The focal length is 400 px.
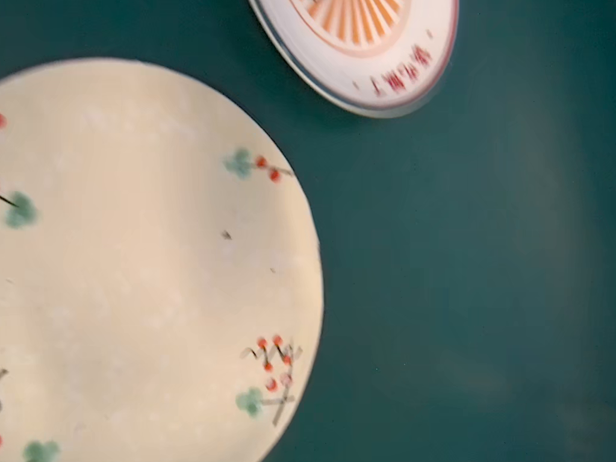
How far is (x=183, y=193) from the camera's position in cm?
20.0

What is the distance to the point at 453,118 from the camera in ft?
1.10

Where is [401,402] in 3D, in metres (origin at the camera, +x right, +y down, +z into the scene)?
(0.062, 0.111, 0.284)

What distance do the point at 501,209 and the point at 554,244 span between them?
81 millimetres

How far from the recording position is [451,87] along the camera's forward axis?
13.24 inches

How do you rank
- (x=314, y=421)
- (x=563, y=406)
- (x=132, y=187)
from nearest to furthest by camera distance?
(x=132, y=187) → (x=314, y=421) → (x=563, y=406)

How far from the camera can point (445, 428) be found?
12.05 inches

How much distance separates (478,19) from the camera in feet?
1.18

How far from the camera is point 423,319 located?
0.30m

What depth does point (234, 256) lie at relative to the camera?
0.21m

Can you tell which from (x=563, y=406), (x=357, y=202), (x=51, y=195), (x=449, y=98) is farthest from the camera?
(x=563, y=406)

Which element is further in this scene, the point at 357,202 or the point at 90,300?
the point at 357,202

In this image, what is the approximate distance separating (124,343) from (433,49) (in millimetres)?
269

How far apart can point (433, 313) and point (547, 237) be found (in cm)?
15.7

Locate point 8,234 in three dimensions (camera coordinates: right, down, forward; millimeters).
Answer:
(-130, 2, 157)

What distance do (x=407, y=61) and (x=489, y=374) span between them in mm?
231

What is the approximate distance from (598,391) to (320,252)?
13.72 inches

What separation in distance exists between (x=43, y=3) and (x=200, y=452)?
215 mm

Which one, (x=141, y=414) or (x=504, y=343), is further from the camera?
(x=504, y=343)

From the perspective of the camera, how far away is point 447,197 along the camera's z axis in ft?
1.06

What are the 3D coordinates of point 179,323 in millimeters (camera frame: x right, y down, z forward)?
(-67, 45, 197)

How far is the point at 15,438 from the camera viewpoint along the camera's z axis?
0.15 metres

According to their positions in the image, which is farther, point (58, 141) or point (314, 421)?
point (314, 421)
